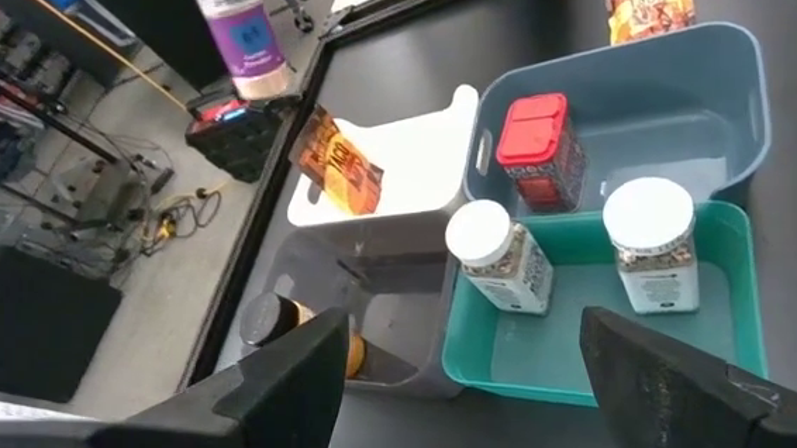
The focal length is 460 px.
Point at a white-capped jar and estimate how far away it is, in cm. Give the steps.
Pixel: (648, 212)
Edge pixels: (616, 247), (693, 243)
Apparent size = √((693 - 616)² + (247 - 243)²) = 77 px
Physical size ≈ 4.2 cm
Depth = focal length × physical size / apparent size = 460 × 4.2 / 77 = 25.1 cm
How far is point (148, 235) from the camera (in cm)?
270.8
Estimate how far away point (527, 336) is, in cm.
36.4
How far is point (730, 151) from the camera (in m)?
0.35
